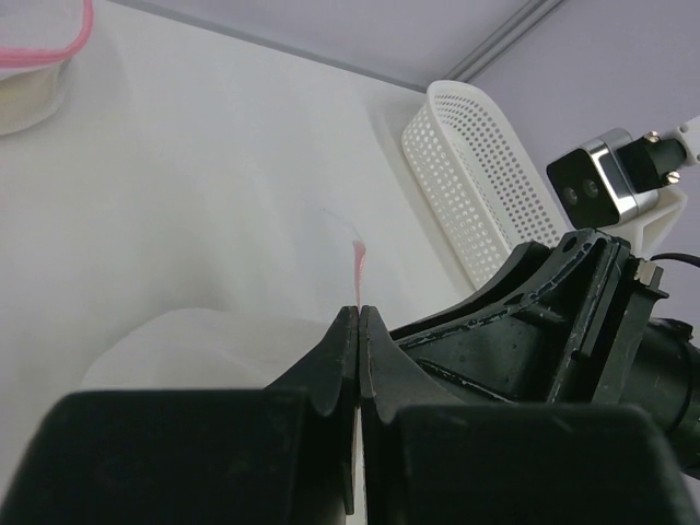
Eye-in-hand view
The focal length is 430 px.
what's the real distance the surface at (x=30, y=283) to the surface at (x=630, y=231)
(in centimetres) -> roughly 34.9 cm
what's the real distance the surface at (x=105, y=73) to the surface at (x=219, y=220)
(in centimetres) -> roughly 16.1 cm
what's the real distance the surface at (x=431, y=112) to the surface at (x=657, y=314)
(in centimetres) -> roughly 45.3 cm
